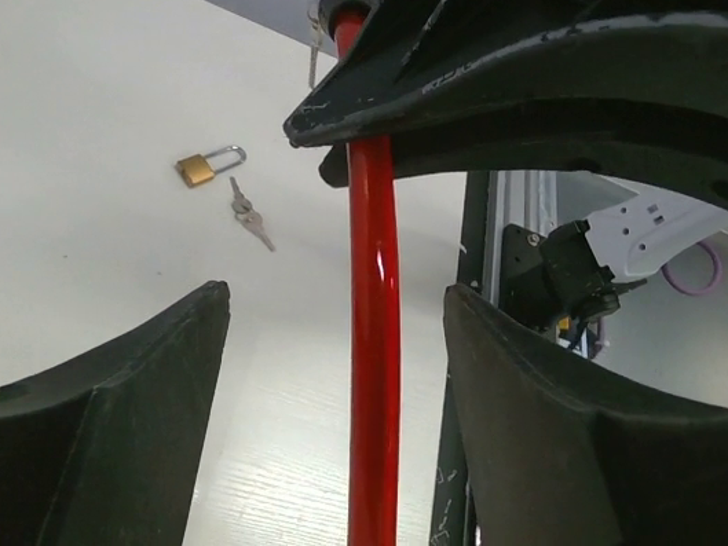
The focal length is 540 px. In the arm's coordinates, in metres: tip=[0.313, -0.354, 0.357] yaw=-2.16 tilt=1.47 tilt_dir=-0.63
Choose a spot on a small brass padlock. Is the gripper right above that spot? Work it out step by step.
Small brass padlock: pixel (194, 168)
Spot straight below the gripper: (332, 290)
Offset right in the picture ≈ -0.039 m
Offset up in the picture ≈ 0.277 m
Picture right, in the arm's axes = (cos(yaw), sin(yaw)) = (cos(-2.16), sin(-2.16)) = (-0.556, -0.831)
Picture up, in the arm's axes = (-sin(yaw), cos(yaw)) = (0.831, -0.556)
Move = offset right × picture right + offset up × picture up = -0.039 × (-0.556, -0.831) + 0.277 × (0.831, -0.556) = (0.252, -0.122) m
Target = tip + move = (0.313, -0.354) + (0.252, -0.122) = (0.565, -0.476) m
Distance to move = √(0.252² + (-0.122)²) = 0.280 m
Lined up (within 0.02 m)? 0.280 ≥ 0.02, so no
